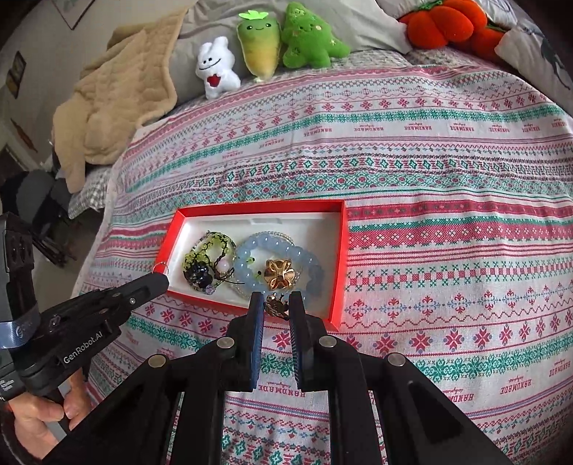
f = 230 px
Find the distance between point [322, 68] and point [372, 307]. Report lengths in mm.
Somewhere around 536 millimetres.

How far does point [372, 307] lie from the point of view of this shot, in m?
Roughly 0.175 metres.

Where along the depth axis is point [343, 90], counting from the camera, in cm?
30.7 centimetres.

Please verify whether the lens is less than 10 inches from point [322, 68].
No

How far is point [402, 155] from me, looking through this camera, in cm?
24.2 centimetres, roughly.

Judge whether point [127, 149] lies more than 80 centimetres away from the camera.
No

